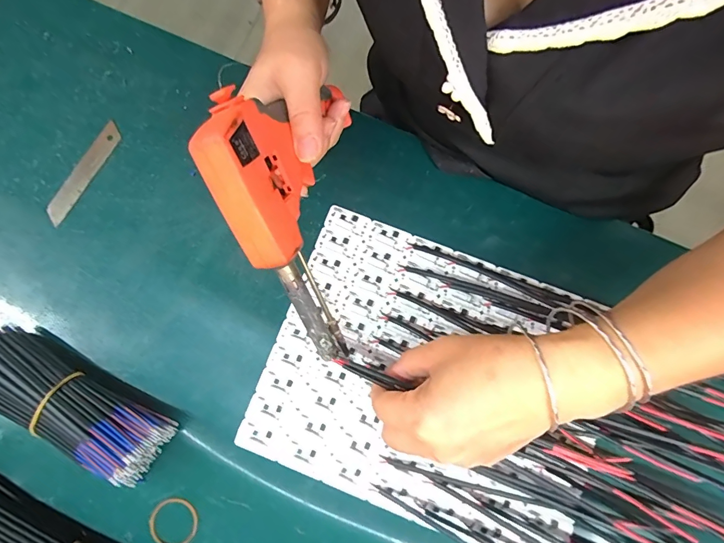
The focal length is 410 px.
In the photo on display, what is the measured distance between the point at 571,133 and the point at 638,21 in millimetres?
48

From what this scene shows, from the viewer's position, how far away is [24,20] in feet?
1.104

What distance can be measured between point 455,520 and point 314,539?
0.102 metres

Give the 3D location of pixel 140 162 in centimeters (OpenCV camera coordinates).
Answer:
(-18.4, -9.1, 32.8)

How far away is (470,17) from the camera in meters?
0.191

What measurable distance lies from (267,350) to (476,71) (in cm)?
22.9

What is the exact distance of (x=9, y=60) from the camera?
0.328 m

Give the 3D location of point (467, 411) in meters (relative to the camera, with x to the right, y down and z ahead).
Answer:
(0.056, 0.075, 0.225)

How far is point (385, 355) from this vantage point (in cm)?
31.7

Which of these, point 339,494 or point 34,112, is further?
point 34,112

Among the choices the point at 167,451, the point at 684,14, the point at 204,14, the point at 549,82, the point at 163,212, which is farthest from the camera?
the point at 204,14

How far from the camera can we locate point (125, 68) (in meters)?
0.345

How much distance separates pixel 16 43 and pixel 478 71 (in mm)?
387

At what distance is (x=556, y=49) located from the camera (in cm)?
18.6

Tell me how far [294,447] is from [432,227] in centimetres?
20.0

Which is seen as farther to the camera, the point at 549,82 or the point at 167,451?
the point at 167,451

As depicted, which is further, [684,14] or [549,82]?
[549,82]

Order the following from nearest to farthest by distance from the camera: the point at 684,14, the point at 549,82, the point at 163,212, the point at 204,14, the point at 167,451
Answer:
1. the point at 684,14
2. the point at 549,82
3. the point at 167,451
4. the point at 163,212
5. the point at 204,14

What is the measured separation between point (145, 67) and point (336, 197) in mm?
208

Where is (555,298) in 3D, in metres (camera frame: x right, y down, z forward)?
(0.146, 0.021, 0.329)

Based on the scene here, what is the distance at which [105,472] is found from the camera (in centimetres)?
26.0

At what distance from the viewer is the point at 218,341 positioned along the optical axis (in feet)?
1.016

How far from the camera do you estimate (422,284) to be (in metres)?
0.329
